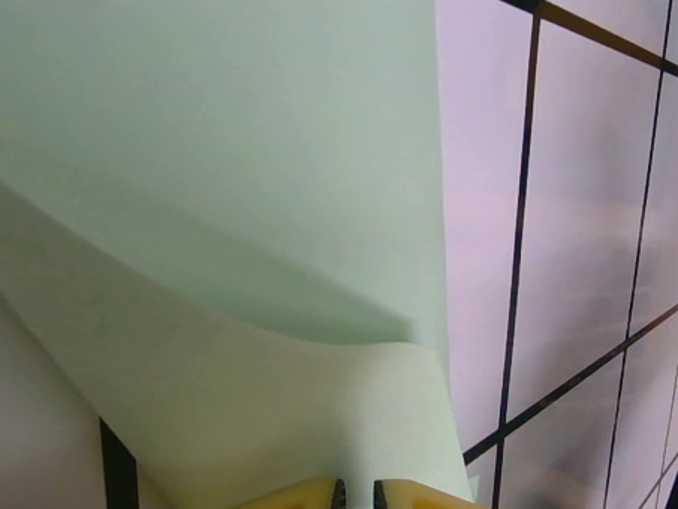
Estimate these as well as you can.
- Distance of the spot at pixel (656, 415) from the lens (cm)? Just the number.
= 27.8
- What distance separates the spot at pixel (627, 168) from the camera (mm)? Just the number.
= 190
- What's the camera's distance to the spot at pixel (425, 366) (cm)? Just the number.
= 11.1
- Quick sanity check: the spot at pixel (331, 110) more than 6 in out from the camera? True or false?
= False.
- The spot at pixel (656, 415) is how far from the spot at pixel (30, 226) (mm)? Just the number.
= 298
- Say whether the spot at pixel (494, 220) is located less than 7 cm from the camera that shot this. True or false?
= False.
